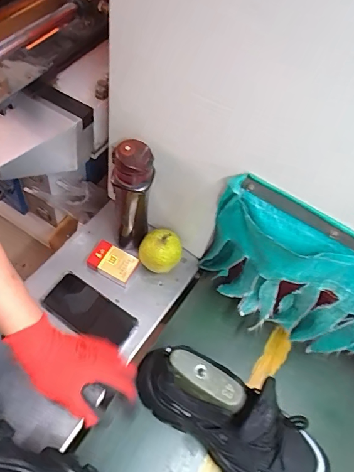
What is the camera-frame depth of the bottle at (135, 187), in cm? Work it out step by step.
Edge pixels: (133, 138), (125, 249)
Real size across the view ≈ 19.6 cm
Size in the image = sqrt((133 - 125)^2 + (249 - 138)^2) = 111 px
Focal length ≈ 380 px
Distance from the camera = focal length * real size / size in the image = 380 * 19.6 / 111 = 67.1 cm
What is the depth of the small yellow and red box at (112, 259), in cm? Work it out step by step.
Edge pixels: (91, 251), (133, 273)
Real size across the view ≈ 9.0 cm
Size in the image = sqrt((133 - 91)^2 + (273 - 251)^2) = 47 px
Distance from the camera = focal length * real size / size in the image = 380 * 9.0 / 47 = 72.8 cm
